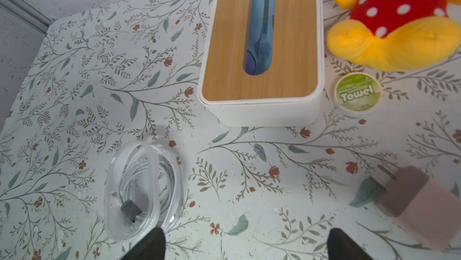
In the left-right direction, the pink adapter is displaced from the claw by 136mm to the right.
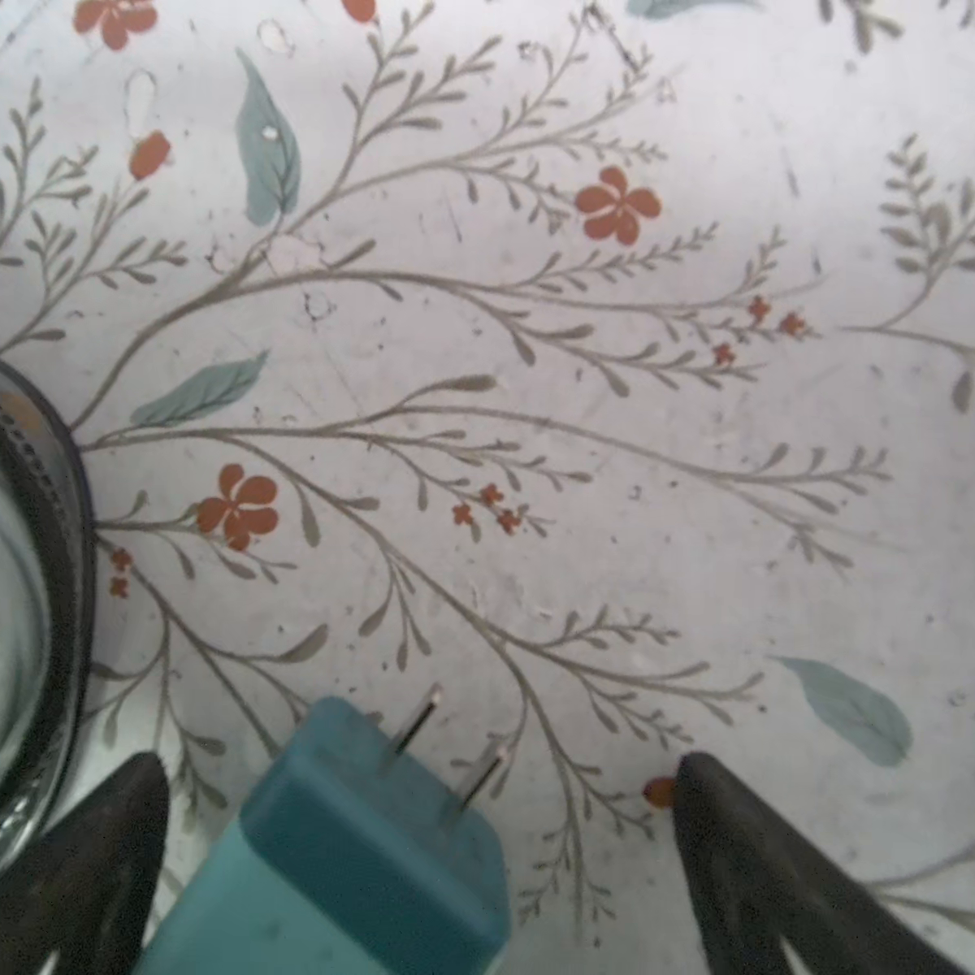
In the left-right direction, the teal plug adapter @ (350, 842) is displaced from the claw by 10mm to the left.
